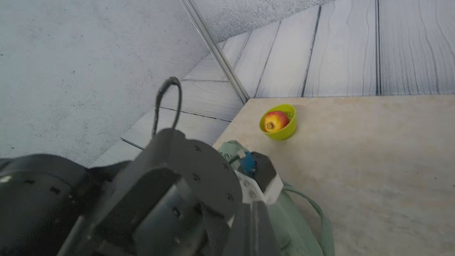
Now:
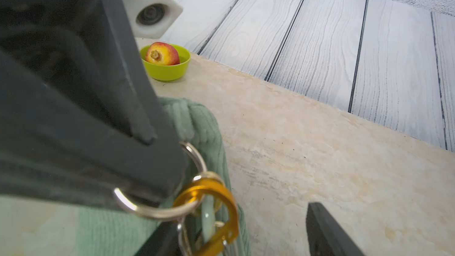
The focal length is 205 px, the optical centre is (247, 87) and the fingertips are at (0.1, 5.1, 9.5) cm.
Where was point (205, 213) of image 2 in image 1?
out of view
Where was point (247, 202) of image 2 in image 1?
[390, 253]
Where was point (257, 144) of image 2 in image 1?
[386, 181]
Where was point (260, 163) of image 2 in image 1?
[395, 204]
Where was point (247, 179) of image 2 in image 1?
[385, 226]
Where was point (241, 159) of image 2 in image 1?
[372, 204]
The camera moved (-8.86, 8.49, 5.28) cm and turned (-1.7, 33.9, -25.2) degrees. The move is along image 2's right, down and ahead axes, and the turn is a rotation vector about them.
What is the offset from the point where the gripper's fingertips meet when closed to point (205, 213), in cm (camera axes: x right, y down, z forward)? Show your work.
Same point in image 1: out of view, so can't triangulate
Depth ≈ 8.0 cm
Right of the camera ≈ -1.6 cm
Down from the camera ≈ 4.6 cm
From the fingertips = (right, down, depth) - fingertips = (-1.6, 4.6, 8.0) - (0.1, 5.1, 9.5) = (-1.7, -0.5, -1.5) cm
Between the fingers? maybe
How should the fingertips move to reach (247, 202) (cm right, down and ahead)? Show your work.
Same point in image 1: (390, 253)
Lens distortion: small, but non-square pixels can throw off triangulation
Depth ≈ 27.3 cm
Right of the camera ≈ -0.1 cm
Down from the camera ≈ 14.2 cm
From the fingertips = (right, down, depth) - fingertips = (-0.1, 14.2, 27.3) - (0.1, 5.1, 9.5) = (-0.2, 9.1, 17.8) cm
Between the fingers? no
